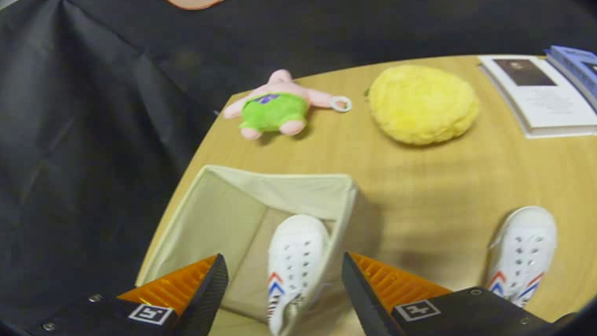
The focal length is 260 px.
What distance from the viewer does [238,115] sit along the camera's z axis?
53.1 centimetres

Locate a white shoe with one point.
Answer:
[294, 274]

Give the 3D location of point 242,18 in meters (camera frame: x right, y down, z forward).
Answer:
(-0.144, -0.461, 0.574)

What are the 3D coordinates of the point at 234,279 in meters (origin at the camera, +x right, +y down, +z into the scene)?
(-0.099, 0.202, 0.365)

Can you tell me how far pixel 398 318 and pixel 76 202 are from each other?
933 millimetres

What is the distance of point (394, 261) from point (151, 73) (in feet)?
3.201

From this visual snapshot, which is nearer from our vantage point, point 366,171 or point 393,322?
point 393,322

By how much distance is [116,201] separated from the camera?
75.4 centimetres

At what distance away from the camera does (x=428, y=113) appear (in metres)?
0.299

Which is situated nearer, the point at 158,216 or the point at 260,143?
the point at 260,143

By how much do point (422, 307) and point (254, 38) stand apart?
0.756 meters

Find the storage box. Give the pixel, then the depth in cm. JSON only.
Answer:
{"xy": [245, 207], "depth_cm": 36.9}

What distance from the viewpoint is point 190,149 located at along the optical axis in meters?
1.018

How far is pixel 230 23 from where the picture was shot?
593 mm

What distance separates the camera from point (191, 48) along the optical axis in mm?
694

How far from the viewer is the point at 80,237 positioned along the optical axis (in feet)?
1.986

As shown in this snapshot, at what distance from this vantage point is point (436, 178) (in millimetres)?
326

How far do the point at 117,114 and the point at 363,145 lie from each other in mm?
857

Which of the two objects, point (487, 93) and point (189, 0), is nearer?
point (487, 93)
